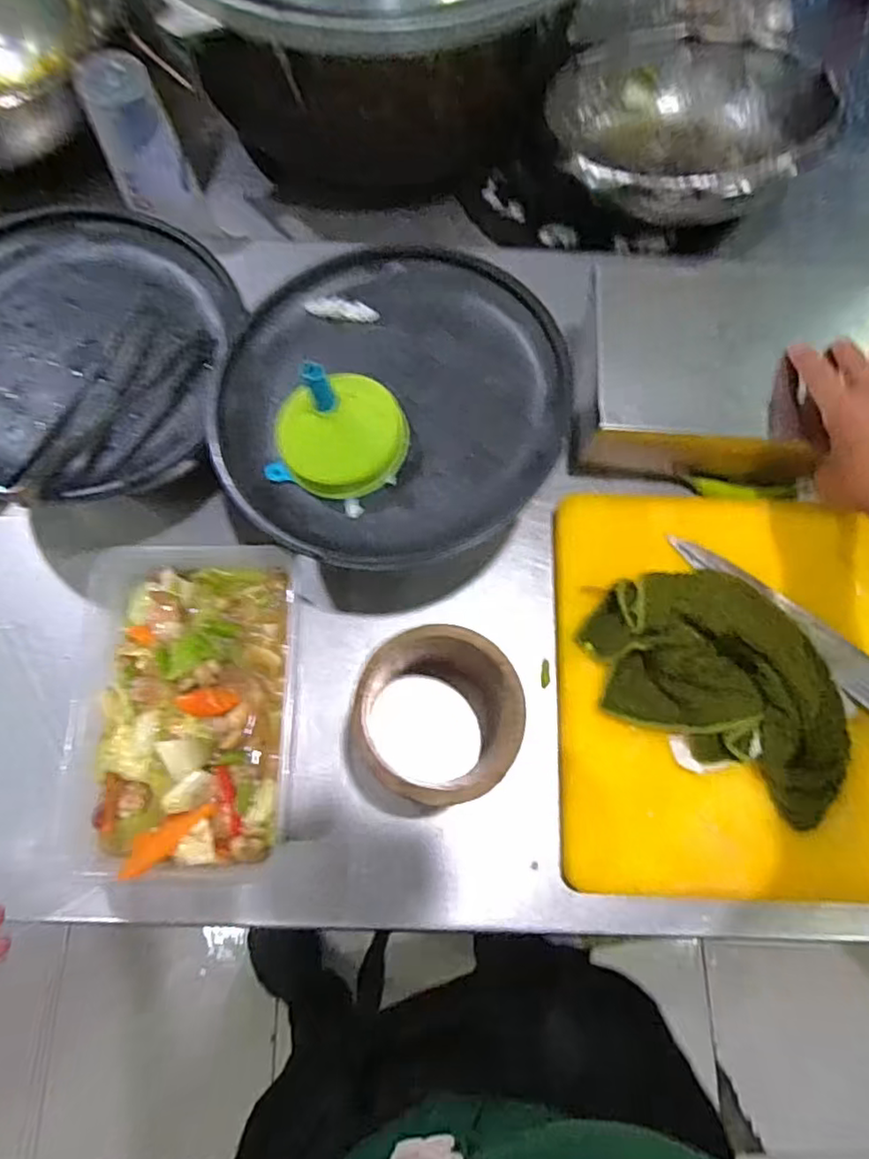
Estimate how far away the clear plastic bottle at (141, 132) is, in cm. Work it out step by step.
Endpoints: (109, 49), (191, 234)
Actual size ≈ 18.7 cm
Size in pixels = sqrt((191 - 109)^2 + (234 - 49)^2) = 202 px
Focal length ≈ 640 px
Depth = focal length * actual size / size in pixels = 640 * 18.7 / 202 = 59.2 cm
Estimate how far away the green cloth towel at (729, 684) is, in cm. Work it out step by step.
Endpoints: (588, 615), (847, 776)
Actual size ≈ 21.7 cm
Size in pixels = sqrt((847 - 588)^2 + (776 - 615)^2) = 305 px
Depth = focal length * actual size / size in pixels = 640 * 21.7 / 305 = 45.5 cm
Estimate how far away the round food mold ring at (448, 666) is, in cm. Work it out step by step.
Endpoints: (435, 624), (435, 811)
Actual size ≈ 12.4 cm
Size in pixels = 811 - 624 = 187 px
Depth = focal length * actual size / size in pixels = 640 * 12.4 / 187 = 42.4 cm
